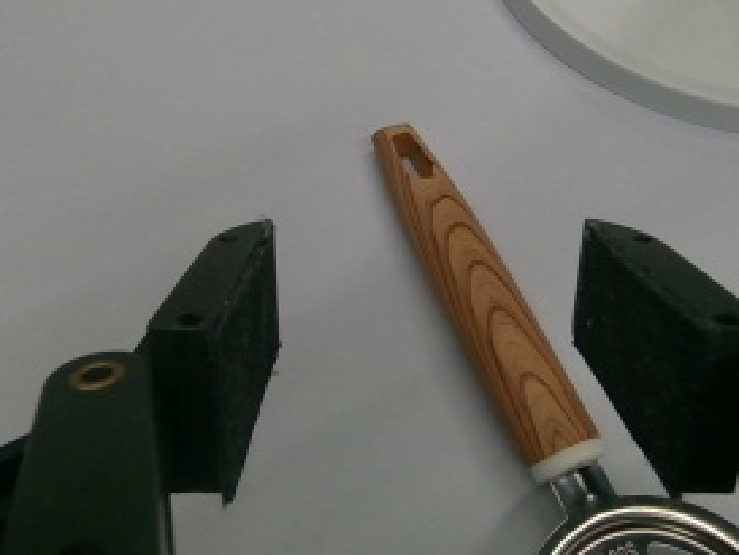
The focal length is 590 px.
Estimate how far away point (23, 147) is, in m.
0.207
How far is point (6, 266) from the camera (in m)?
0.182
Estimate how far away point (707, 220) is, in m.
0.201
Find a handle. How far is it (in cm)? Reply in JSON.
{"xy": [494, 323], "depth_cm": 15.9}
